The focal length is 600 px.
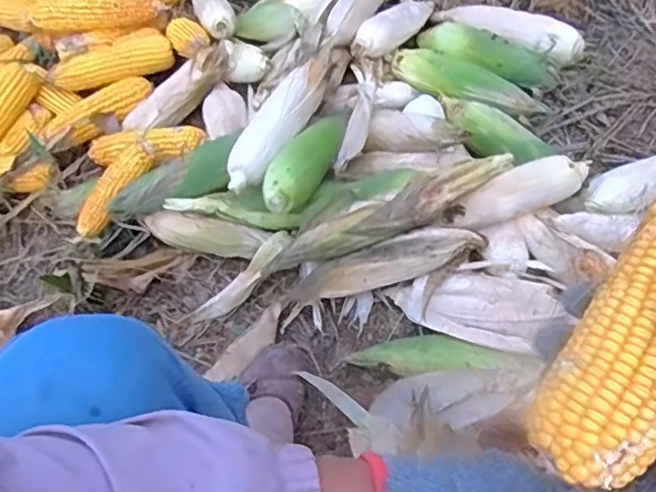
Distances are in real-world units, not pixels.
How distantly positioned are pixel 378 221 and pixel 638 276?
1.835 feet

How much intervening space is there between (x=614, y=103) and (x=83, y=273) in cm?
86.7

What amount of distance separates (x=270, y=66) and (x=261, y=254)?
36.5 centimetres

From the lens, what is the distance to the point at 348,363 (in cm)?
82.2

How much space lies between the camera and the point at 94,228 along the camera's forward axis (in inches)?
38.32

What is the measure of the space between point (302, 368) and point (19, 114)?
70.1 cm

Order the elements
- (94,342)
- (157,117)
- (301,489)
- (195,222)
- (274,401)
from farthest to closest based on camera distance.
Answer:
1. (157,117)
2. (195,222)
3. (274,401)
4. (94,342)
5. (301,489)

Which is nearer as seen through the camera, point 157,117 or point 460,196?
point 460,196

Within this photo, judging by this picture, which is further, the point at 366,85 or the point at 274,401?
the point at 366,85

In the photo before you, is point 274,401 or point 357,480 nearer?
point 357,480

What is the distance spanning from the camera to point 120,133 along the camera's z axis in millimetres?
1081

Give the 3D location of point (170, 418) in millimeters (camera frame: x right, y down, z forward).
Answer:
(-86, 95, 329)

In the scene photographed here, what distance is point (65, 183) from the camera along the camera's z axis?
106.4 centimetres

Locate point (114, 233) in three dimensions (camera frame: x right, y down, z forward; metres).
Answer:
(-0.323, -0.015, 0.953)

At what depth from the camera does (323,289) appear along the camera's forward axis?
2.754ft

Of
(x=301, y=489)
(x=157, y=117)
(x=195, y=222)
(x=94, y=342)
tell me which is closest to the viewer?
(x=301, y=489)

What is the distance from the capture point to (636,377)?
237 mm

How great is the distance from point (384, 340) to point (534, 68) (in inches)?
20.96

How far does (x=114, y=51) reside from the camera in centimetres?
117.2

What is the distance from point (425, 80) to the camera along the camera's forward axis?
3.390 ft

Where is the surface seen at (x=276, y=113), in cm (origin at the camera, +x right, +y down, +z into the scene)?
(-7.1, -18.6, 88.7)

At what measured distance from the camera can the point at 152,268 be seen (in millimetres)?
922

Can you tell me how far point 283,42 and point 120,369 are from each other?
0.895 m
